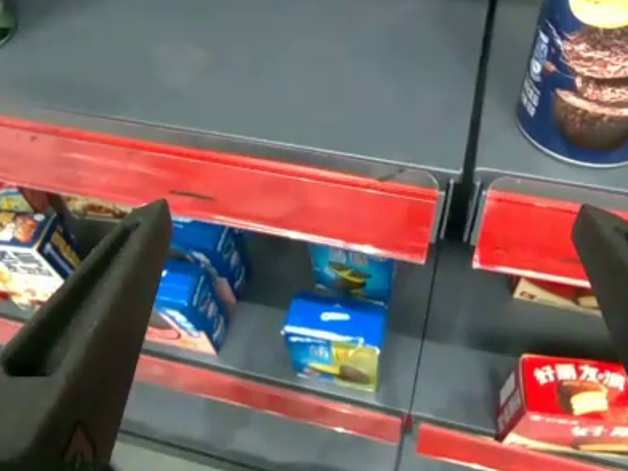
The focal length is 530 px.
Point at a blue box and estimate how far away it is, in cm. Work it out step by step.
Position in the image: (332, 332)
Opposite edges: (282, 331), (380, 348)
Span in the image = √((380 - 282)² + (348 - 331)²) = 99 px
Physical span ≈ 9.7 cm
Distance = focal length × physical span / span in the image = 530 × 9.7 / 99 = 51.9 cm
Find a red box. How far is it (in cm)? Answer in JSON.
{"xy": [567, 401], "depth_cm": 48.3}
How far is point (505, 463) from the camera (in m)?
0.585
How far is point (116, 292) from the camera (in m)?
0.092
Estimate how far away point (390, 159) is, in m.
0.265
